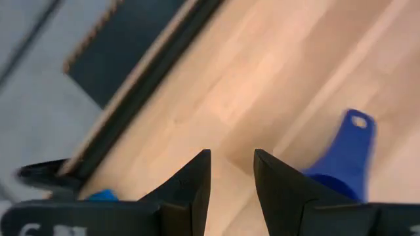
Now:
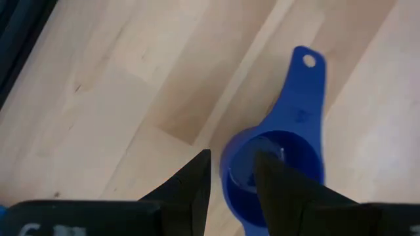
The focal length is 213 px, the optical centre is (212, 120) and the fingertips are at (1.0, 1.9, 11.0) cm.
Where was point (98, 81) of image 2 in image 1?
[190, 118]
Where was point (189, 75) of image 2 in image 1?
[256, 121]
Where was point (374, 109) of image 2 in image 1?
out of view
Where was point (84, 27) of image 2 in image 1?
[188, 81]
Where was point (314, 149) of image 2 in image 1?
[356, 194]
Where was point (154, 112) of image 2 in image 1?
[225, 145]
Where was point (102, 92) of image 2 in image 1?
[192, 126]
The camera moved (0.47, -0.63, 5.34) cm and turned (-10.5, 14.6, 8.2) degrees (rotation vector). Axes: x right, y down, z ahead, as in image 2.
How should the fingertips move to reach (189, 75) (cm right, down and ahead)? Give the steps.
In image 1: (256, 121)
Lens distortion: small
With the camera's turn undone = (256, 121) rotated by (10.5, -14.6, -8.2) degrees = (198, 79)
Disparity in x = 198 − 189 = 9 px, too small to triangulate
Estimated depth ≈ 17.9 cm
Right of the camera = (x − centre x) × depth / focal length = (189 − 212) × 17.9 / 213 = -1.9 cm
Down from the camera = (y − centre y) × depth / focal length = (75 − 120) × 17.9 / 213 = -3.8 cm
From the fingertips = (right, down, depth) − fingertips = (-1.9, -3.8, 17.9) − (1.0, 1.9, 11.0) = (-2.9, -5.7, 6.9) cm
Would closing now pinch that exact spot? no
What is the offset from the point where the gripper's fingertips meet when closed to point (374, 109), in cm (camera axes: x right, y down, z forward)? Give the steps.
In image 1: out of view, so can't triangulate
Estimated depth ≈ 20.2 cm
Right of the camera ≈ 15.6 cm
Down from the camera ≈ -1.1 cm
From the fingertips = (right, down, depth) − fingertips = (15.6, -1.1, 20.2) − (1.0, 1.9, 11.0) = (14.6, -3.0, 9.2) cm
Would closing now pinch that exact spot? no
